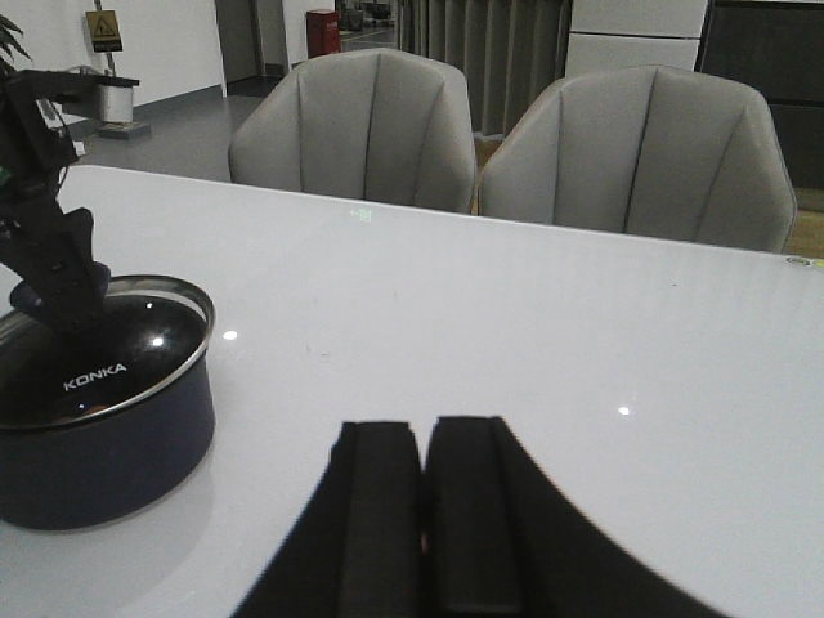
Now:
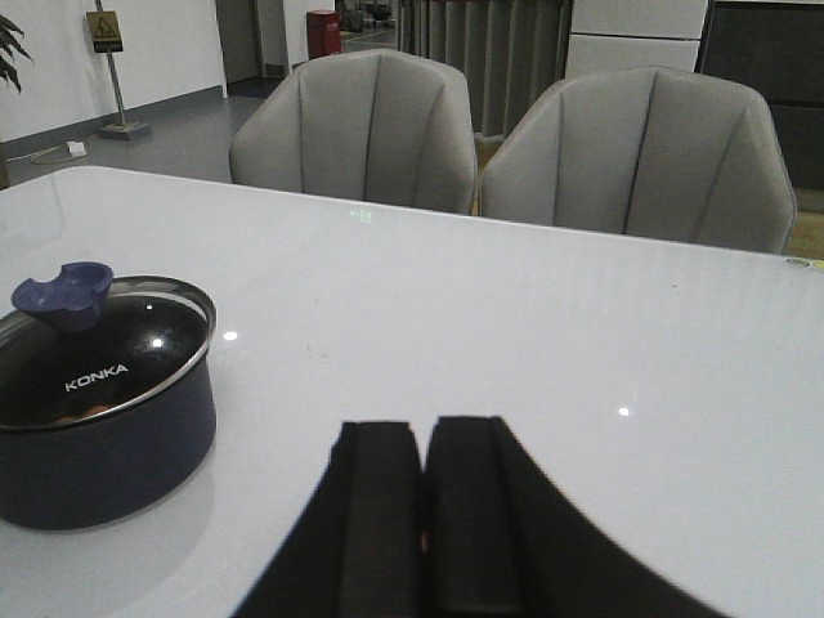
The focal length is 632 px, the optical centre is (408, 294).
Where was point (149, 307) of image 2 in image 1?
[149, 306]
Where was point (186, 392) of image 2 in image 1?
[184, 391]
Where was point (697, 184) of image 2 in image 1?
[696, 183]
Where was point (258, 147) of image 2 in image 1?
[257, 146]
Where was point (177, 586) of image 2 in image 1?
[176, 586]
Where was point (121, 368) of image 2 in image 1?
[120, 368]
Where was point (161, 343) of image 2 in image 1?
[160, 342]
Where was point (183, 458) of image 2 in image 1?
[182, 458]
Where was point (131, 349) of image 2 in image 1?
[131, 348]
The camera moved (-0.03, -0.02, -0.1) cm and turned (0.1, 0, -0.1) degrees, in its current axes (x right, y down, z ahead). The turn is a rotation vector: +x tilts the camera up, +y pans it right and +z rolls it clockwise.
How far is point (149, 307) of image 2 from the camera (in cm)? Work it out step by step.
Match in image 1: (149, 306)
Lens distortion: small
With the camera's turn undone = (149, 306) rotated by (-0.1, 0, 0.1) degrees = (149, 307)
Disparity in x = 149 - 149 = 0 px, too small to triangulate
Depth by eye ~ 48.5 cm
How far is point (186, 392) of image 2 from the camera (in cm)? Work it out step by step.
Match in image 1: (184, 391)
Lens distortion: small
With the camera's turn undone = (184, 391) rotated by (-0.1, 0, 0.1) degrees = (184, 392)
Disparity in x = 184 - 186 = -2 px, too small to triangulate
Depth by eye ~ 41.6 cm
